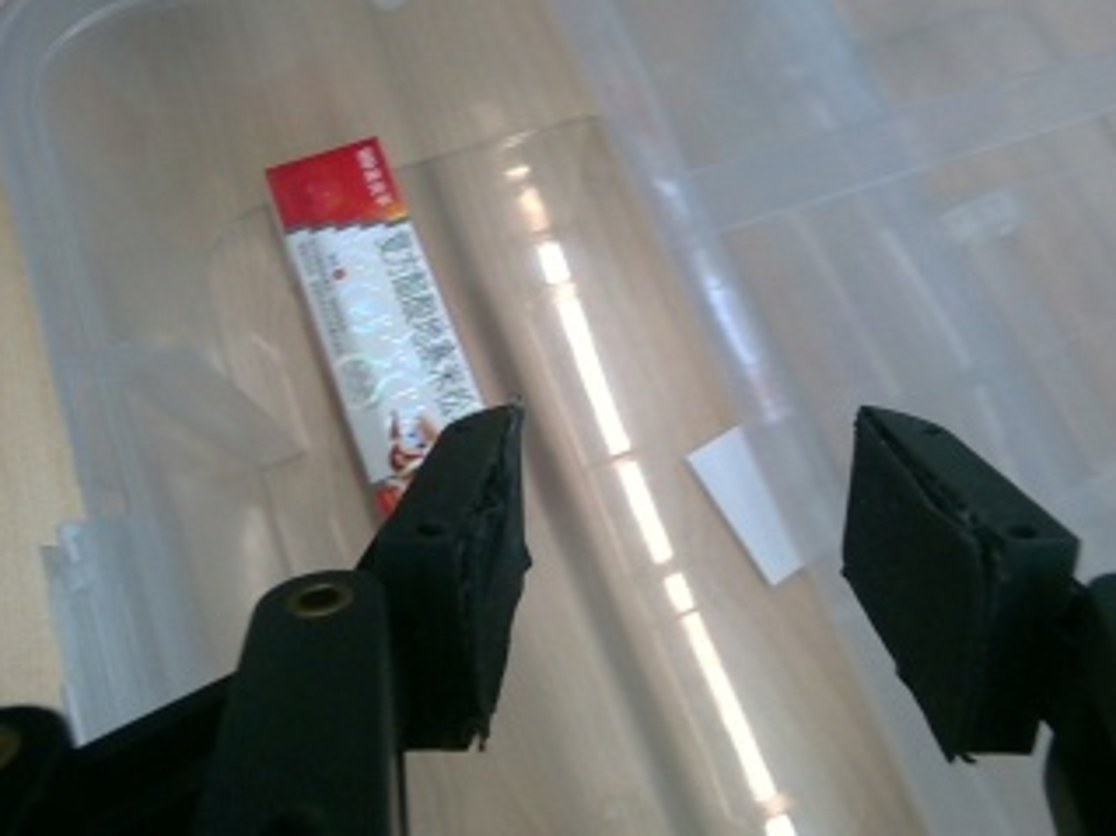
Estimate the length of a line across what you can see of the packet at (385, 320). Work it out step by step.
Real span ≈ 3.9 cm
Endpoints: (321, 343), (443, 301)
Span in the image = √((443 - 321)² + (343 - 301)²) = 129 px
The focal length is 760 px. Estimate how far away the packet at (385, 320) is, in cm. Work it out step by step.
Distance from the camera = focal length × real span / span in the image = 760 × 3.9 / 129 = 23.0 cm
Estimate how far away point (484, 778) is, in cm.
22.7
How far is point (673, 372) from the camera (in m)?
0.270
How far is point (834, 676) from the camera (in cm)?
24.7
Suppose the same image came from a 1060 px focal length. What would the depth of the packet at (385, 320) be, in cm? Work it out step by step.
Distance from the camera = focal length × real span / span in the image = 1060 × 3.9 / 129 = 32.0 cm
